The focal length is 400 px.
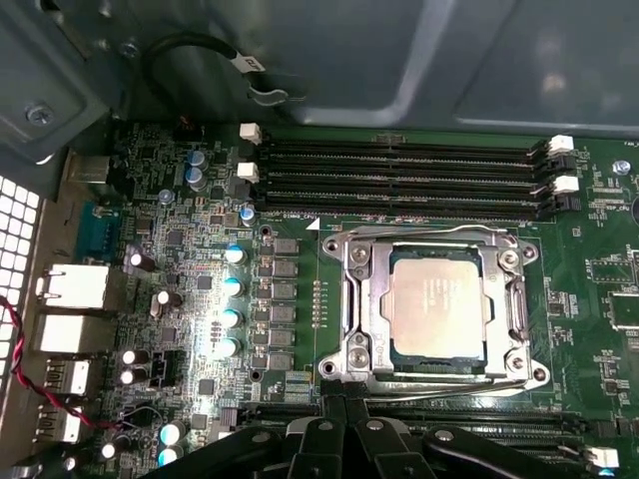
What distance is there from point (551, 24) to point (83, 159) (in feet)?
0.625

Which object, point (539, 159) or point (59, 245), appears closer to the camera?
point (59, 245)

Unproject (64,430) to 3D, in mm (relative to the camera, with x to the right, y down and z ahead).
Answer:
(-101, 74, 154)

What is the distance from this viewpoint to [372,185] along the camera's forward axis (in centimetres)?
19.1

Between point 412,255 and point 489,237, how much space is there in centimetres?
3.8

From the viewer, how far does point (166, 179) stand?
7.70 inches

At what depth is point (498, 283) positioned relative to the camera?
0.178 metres

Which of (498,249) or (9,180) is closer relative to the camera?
(9,180)

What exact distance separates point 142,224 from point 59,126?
61 millimetres

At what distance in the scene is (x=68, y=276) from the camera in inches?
6.06

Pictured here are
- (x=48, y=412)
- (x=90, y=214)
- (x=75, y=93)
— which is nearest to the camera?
(x=75, y=93)

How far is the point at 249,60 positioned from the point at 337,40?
3.8 cm

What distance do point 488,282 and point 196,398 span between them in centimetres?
14.0

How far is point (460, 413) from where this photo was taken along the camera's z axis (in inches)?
6.63

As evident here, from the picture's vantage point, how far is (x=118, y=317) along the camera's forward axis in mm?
179

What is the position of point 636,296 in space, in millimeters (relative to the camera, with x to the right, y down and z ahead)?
(150, 25, 184)

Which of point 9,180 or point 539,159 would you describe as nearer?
point 9,180

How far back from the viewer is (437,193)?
0.630ft

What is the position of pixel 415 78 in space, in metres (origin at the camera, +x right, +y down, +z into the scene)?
(0.041, -0.071, 0.168)

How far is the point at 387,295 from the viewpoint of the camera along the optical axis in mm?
176

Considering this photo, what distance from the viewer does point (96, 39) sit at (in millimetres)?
138

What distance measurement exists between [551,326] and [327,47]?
0.518ft

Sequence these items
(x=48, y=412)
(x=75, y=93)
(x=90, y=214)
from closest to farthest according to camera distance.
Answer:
(x=75, y=93)
(x=48, y=412)
(x=90, y=214)
